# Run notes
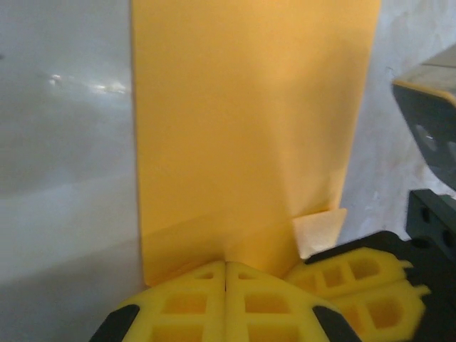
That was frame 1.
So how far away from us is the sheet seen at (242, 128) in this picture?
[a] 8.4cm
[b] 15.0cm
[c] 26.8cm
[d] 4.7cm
[a]
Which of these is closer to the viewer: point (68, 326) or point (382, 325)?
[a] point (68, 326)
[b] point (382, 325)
[a]
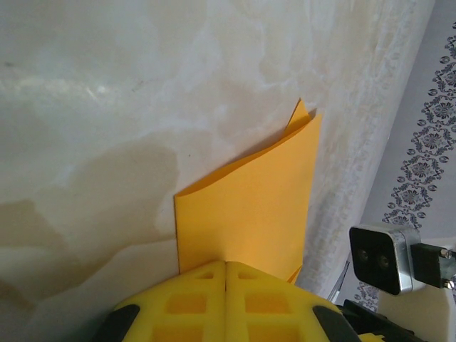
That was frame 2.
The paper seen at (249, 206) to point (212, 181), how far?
2.7cm
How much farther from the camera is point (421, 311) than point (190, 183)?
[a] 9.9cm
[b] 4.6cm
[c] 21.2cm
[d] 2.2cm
[a]
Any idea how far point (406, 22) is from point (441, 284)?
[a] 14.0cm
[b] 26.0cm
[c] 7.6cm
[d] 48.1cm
[b]
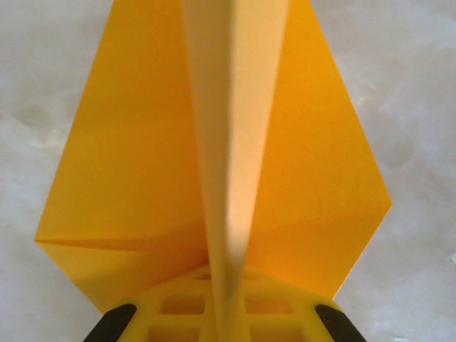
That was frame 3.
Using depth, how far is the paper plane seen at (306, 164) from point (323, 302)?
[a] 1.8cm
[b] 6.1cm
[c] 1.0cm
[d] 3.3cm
[d]
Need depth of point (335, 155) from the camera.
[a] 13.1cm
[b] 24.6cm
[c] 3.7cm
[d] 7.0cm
[d]
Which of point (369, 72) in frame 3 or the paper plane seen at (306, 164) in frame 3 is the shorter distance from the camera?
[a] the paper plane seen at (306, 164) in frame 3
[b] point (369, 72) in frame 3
[a]
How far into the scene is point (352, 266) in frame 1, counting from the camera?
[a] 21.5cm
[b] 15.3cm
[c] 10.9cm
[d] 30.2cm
[c]
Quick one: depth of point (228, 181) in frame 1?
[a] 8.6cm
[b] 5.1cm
[a]
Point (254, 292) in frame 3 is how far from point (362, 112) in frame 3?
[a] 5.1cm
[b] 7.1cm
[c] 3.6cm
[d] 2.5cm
[b]
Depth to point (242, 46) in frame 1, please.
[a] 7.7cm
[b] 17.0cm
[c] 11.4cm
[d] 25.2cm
[a]
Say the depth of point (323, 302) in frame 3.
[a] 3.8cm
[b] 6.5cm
[b]
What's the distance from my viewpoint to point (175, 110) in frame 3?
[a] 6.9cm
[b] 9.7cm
[a]
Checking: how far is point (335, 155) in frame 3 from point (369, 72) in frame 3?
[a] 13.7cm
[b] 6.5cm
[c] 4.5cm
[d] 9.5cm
[c]
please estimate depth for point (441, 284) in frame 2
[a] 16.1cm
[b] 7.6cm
[a]
